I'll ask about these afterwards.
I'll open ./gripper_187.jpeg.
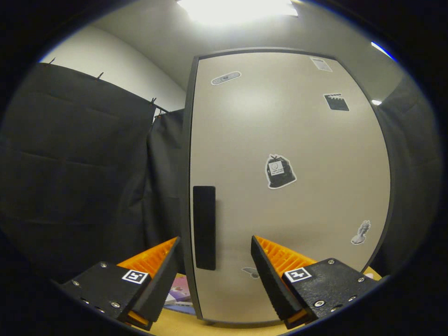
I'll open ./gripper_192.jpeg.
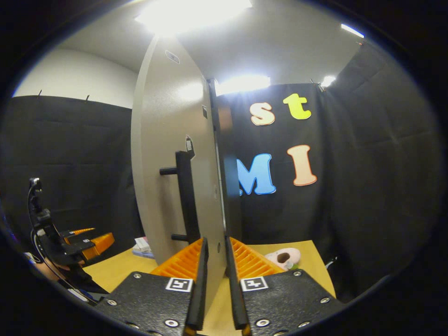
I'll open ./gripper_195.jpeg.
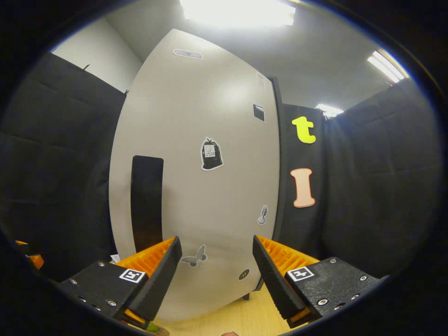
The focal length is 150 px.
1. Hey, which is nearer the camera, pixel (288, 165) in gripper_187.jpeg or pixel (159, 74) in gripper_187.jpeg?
pixel (288, 165) in gripper_187.jpeg
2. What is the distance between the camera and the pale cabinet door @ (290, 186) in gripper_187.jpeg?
19.1cm
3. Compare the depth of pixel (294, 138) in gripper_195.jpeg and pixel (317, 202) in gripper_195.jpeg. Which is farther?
pixel (294, 138) in gripper_195.jpeg
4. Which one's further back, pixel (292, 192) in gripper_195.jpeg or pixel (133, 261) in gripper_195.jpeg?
pixel (292, 192) in gripper_195.jpeg
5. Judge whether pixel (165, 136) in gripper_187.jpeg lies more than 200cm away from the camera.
no
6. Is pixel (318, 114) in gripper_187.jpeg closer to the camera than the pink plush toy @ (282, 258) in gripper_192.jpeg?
yes
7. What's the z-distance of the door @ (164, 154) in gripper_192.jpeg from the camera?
17.4cm
